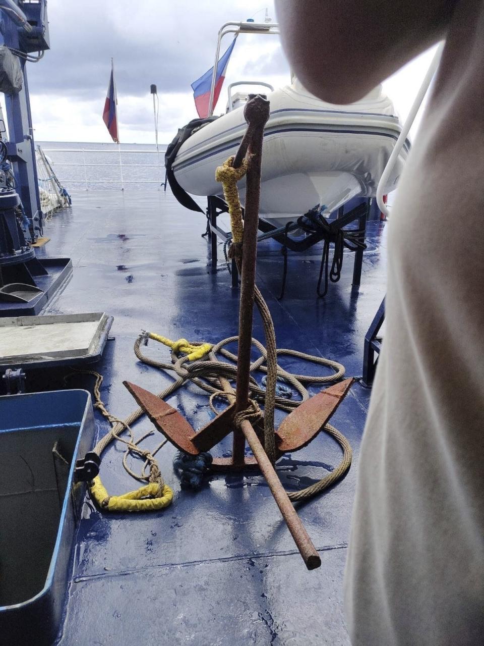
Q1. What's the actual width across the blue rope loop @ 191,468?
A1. About 0.4 feet, judging by the image.

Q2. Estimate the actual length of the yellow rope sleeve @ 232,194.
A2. It's 0.9 feet long.

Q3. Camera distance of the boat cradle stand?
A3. Close to 14.0 feet.

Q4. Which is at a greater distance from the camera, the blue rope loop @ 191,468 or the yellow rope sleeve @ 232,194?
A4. The blue rope loop sits farther back.

